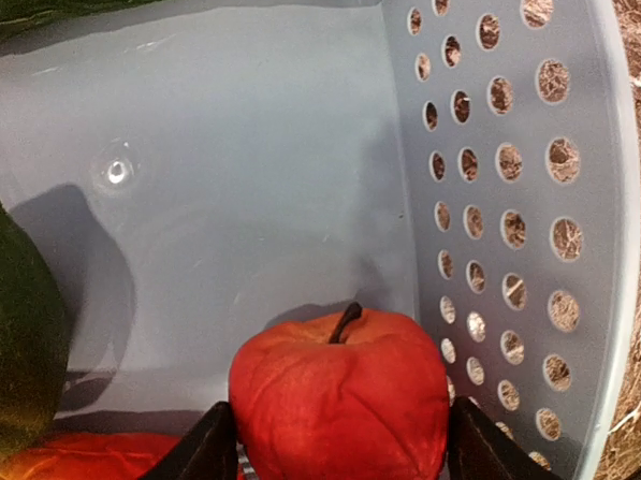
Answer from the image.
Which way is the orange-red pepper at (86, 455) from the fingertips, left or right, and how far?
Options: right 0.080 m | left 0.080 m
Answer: left 0.080 m
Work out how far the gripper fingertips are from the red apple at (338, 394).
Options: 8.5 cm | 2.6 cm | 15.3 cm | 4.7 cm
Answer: 2.6 cm
